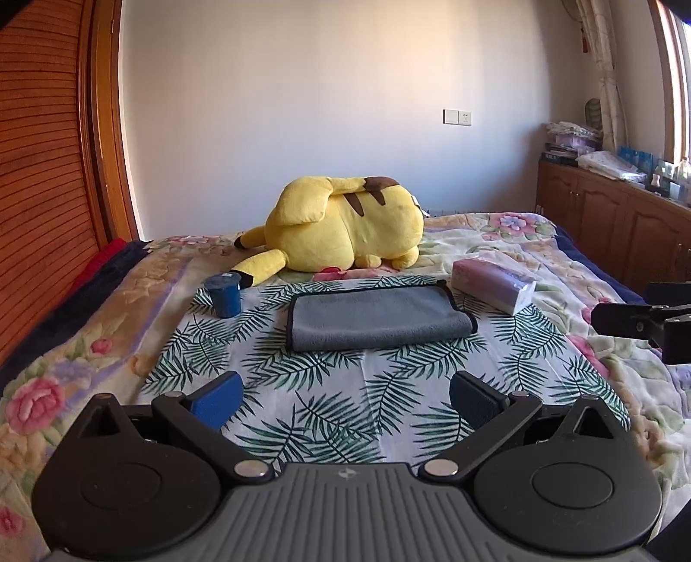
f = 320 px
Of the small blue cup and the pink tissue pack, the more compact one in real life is the small blue cup.
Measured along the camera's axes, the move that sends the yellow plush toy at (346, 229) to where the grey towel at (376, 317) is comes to 4.9 cm right, 18.7 cm down and 20.7 cm back.
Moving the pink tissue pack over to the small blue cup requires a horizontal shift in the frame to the left.
